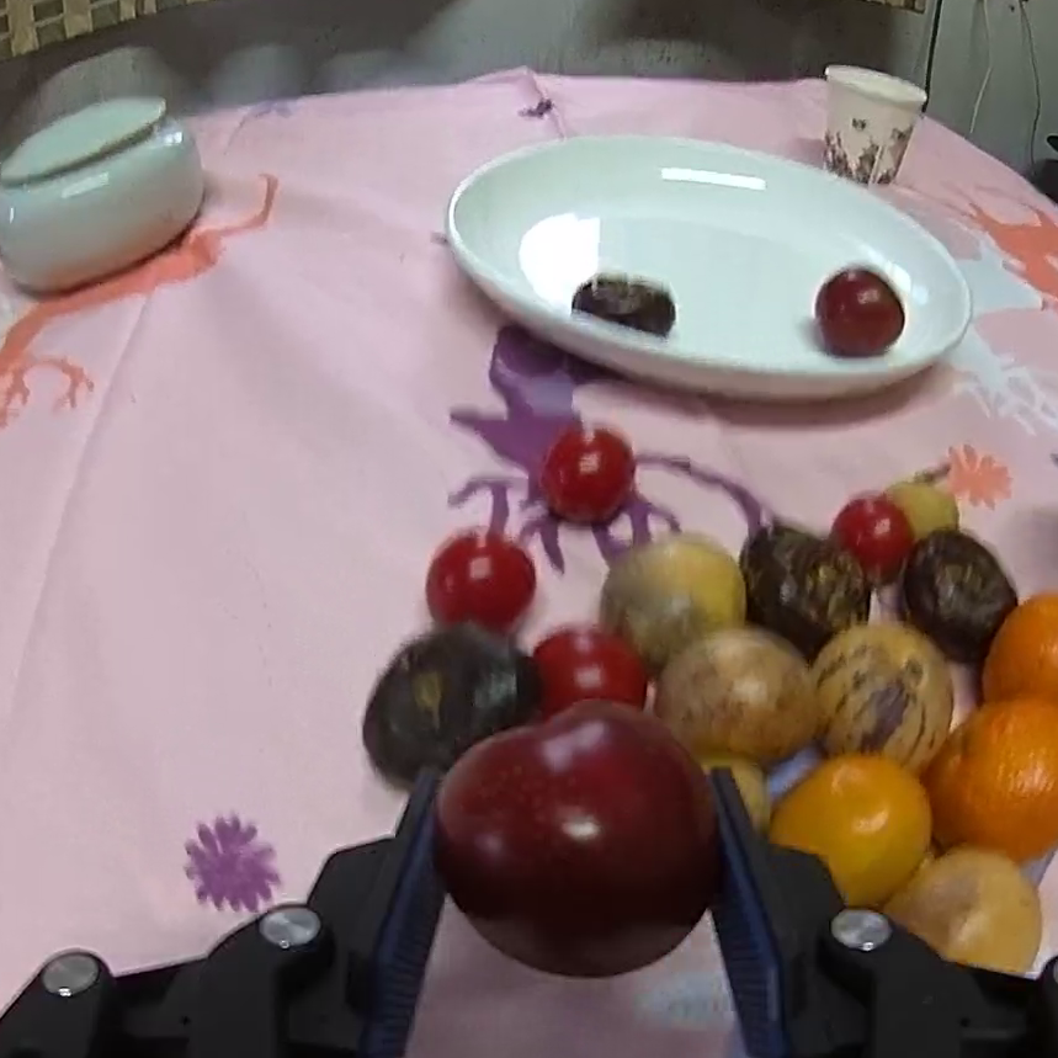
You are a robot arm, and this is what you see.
From the image, the width of the dark red plum is estimated at 0.037 meters.
As far as I can tell, the dark red plum is 0.090 meters from the camera.
